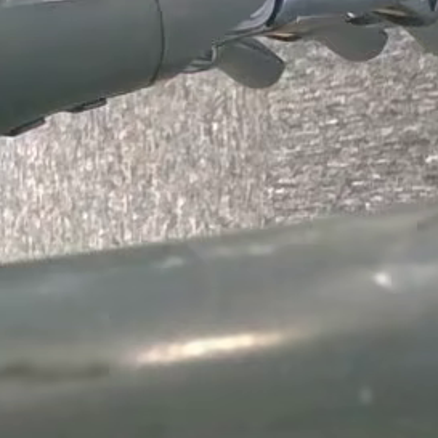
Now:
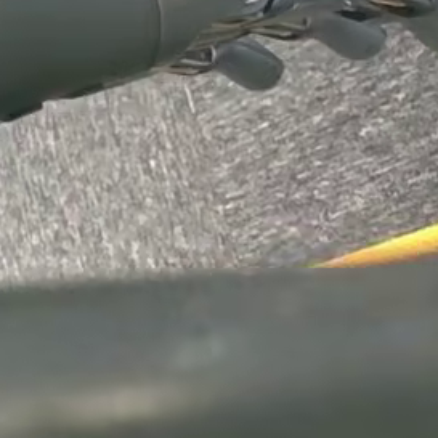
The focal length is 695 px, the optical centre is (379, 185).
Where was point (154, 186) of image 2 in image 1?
[211, 150]
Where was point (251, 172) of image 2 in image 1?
[307, 165]
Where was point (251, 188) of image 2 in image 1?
[303, 181]
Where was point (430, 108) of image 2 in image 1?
out of view
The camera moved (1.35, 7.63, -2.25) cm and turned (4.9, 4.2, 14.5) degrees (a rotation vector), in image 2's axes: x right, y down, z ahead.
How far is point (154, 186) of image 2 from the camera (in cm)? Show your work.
Match in image 1: (211, 150)
Lens distortion: small
Corrected for the turn = (211, 150) rotated by (-4.9, -4.2, -14.5) degrees = (160, 259)
Disparity in y = 259 − 186 = 73 px
Pixels from centre = 259 − 185 = 74 px
Depth = (focal length × move down − pixels from centre × move ahead) / disparity = (695 × 7.63 − 74 × (-2.25)) / 73 = (5302.85 − (-166.5)) / 73 = 5469.35 / 73 = 74.9 cm
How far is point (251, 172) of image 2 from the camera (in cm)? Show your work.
Match in image 1: (307, 165)
Lens distortion: small
Corrected for the turn = (307, 165) rotated by (-4.9, -4.2, -14.5) degrees = (260, 249)
Disparity in y = 249 − 172 = 77 px
Pixels from centre = 249 − 185 = 64 px
Depth = (focal length × move down − pixels from centre × move ahead) / disparity = (695 × 7.63 − 64 × (-2.25)) / 77 = (5302.85 − (-144)) / 77 = 5446.85 / 77 = 70.7 cm
